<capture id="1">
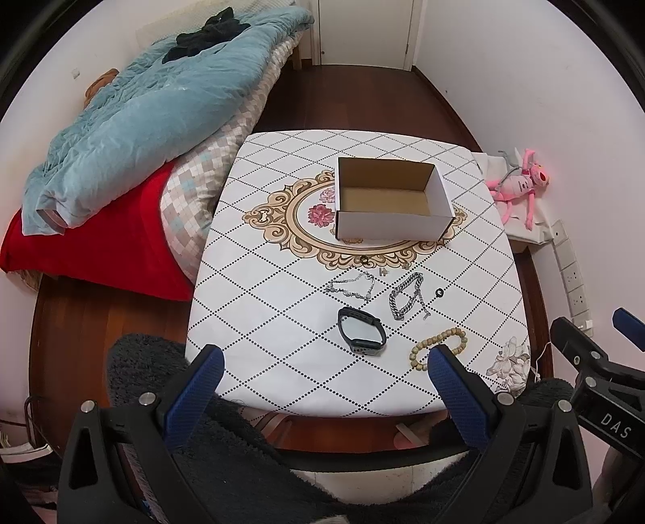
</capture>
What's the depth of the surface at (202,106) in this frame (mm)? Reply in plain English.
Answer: That's 404 millimeters.
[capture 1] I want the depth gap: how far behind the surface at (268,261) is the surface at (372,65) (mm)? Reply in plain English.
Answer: Roughly 1274 millimeters.
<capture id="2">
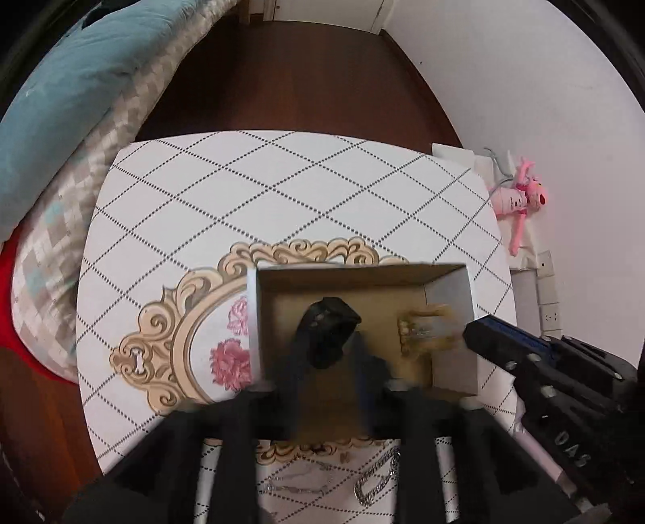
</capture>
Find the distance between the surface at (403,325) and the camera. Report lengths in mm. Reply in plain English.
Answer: The depth is 225 millimeters.
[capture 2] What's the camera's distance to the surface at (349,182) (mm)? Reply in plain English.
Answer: The camera is 264 millimeters from the surface at (349,182).
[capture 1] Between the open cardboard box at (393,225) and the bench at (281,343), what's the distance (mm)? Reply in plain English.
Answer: Roughly 229 millimeters.
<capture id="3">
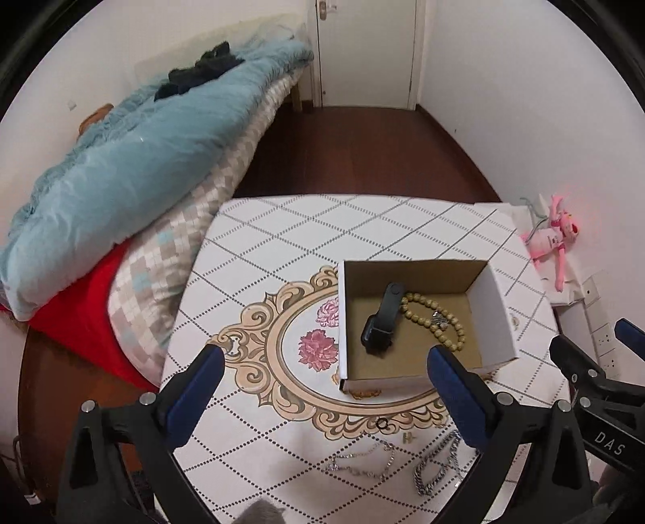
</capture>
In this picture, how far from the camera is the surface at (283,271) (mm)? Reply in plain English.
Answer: I'd say 323 millimeters.
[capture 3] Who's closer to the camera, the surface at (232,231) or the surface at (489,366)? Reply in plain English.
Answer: The surface at (489,366) is closest.
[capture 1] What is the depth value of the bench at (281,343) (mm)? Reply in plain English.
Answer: Its depth is about 322 millimeters.
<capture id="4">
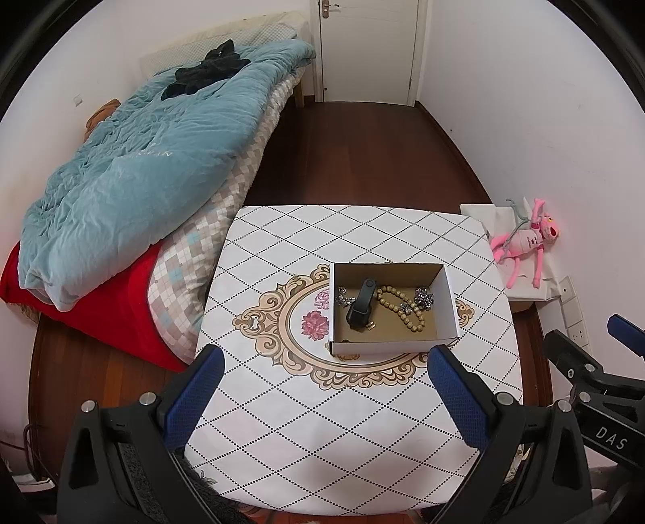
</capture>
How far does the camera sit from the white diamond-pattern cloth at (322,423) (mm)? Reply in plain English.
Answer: 301 millimeters from the camera.
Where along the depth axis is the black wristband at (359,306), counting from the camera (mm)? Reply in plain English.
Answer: Maybe 342 millimeters.
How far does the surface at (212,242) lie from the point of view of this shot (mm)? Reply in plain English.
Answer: Close to 482 millimeters.
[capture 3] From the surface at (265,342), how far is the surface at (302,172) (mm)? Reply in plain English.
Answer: About 1104 millimeters.
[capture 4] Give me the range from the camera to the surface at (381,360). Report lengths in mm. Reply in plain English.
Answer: It's 345 millimeters away.
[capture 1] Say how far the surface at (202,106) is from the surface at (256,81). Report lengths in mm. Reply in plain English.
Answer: Close to 257 millimeters.
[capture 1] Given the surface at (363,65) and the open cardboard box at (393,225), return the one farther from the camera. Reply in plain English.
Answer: It's the surface at (363,65).
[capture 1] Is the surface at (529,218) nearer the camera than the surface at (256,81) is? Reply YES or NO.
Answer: NO
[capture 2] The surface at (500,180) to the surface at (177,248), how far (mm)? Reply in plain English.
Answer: Looks like 871 millimeters.
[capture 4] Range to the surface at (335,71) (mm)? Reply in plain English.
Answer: It's about 1581 millimeters away.
